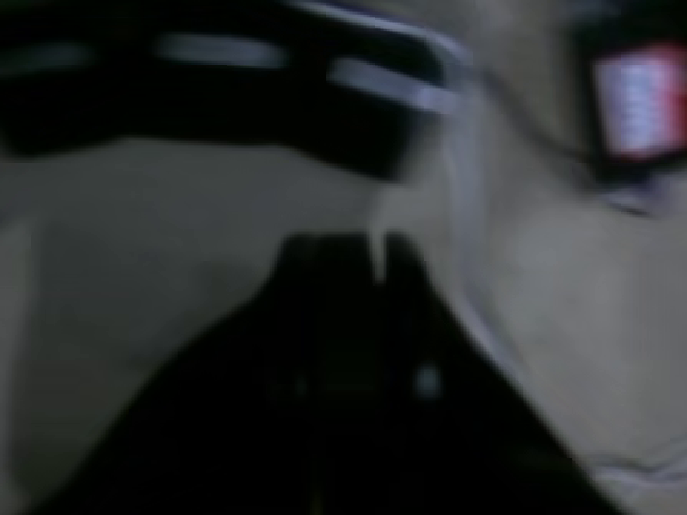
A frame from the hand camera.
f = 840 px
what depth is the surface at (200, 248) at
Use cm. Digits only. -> 75
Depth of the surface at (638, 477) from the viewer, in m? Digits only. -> 0.87
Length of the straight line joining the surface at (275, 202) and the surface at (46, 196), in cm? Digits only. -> 20
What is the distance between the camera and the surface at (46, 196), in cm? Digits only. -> 73
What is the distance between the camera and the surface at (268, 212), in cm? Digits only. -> 73
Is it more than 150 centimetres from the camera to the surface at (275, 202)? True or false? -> false
